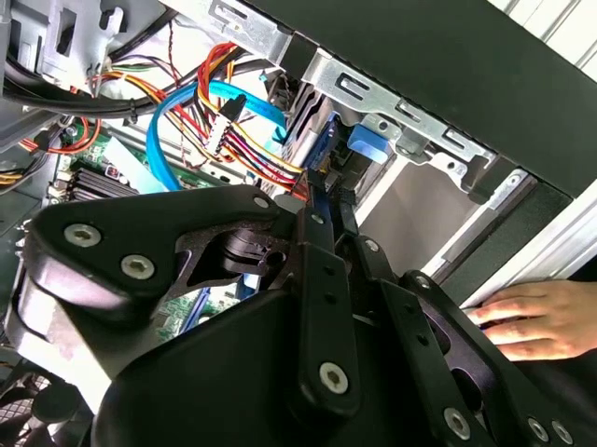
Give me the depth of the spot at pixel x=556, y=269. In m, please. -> 0.397 m
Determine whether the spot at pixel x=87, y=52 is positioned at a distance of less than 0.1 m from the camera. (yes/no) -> no
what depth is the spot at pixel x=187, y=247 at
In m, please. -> 0.088 m
